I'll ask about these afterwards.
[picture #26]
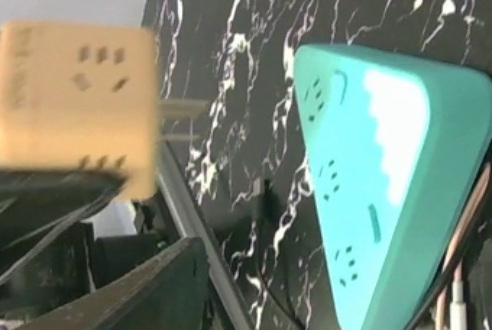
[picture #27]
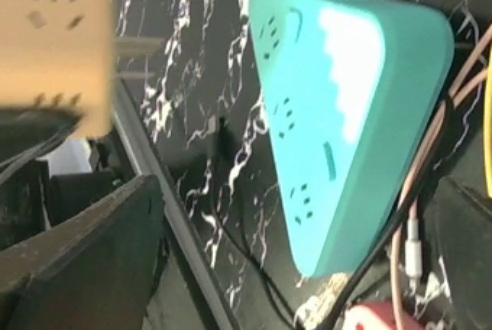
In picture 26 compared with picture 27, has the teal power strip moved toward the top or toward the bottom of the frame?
Toward the bottom

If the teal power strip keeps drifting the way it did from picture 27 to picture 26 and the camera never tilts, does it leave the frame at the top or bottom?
Bottom

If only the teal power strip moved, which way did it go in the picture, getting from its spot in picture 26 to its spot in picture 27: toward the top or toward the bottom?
Toward the top

